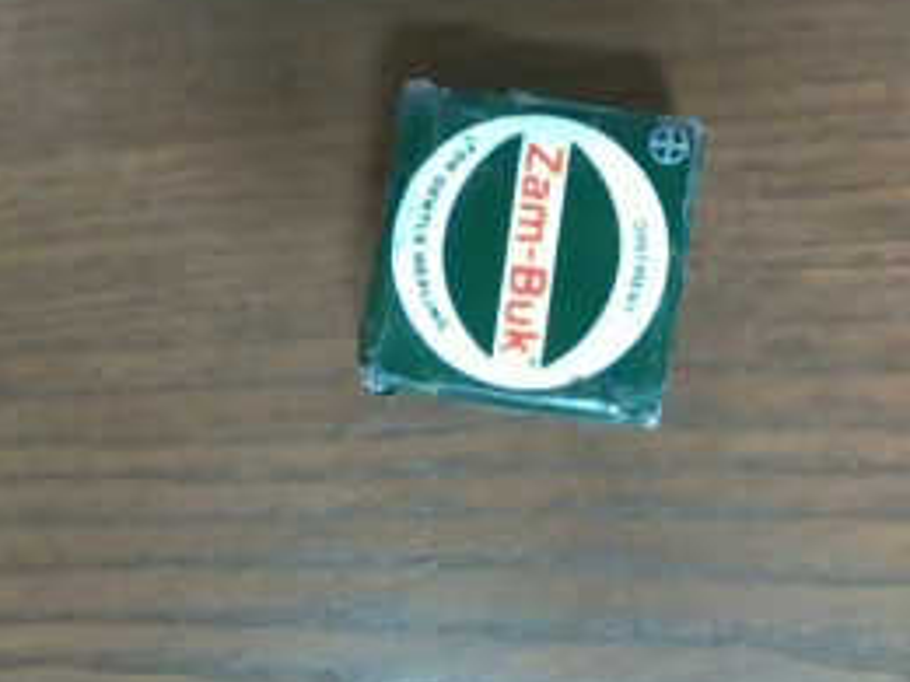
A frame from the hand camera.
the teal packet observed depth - 0.230 m
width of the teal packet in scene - 0.061 m
